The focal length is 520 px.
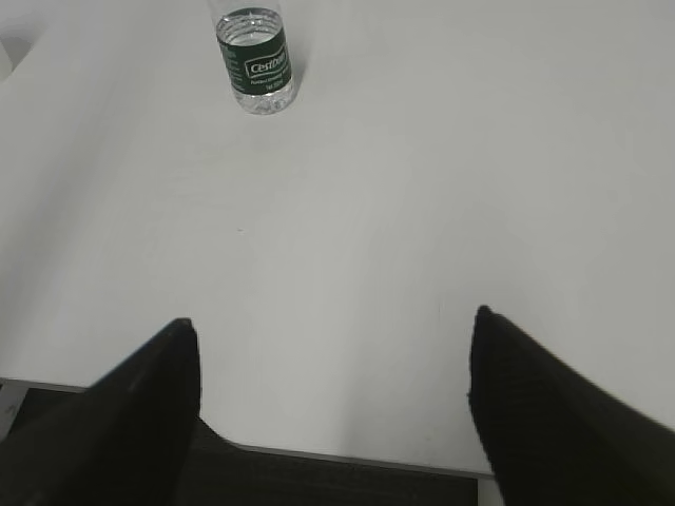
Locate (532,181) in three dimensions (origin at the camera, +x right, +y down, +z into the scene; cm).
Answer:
(15.7, -4.3, 42.6)

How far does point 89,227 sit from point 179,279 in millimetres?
101

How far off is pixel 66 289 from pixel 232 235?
0.13 metres

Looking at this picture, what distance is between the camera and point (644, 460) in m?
0.07

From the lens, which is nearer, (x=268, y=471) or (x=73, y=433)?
(x=73, y=433)

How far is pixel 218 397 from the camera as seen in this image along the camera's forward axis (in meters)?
0.34

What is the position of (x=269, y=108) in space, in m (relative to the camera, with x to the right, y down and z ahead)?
(-0.067, -0.120, 0.491)

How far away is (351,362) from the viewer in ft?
1.14

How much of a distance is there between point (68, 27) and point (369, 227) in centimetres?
45.1

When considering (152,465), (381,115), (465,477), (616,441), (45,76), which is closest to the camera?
(616,441)

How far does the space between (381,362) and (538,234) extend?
15.9 centimetres

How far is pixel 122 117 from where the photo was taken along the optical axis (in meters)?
0.51

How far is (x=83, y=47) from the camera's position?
0.58 metres

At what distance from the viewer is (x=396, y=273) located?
385 mm

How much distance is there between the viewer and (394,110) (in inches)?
19.21

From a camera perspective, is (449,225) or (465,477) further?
(449,225)

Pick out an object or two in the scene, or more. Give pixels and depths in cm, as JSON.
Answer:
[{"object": "bottle", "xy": [253, 58], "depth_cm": 44.4}]

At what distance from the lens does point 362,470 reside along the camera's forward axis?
0.32 m
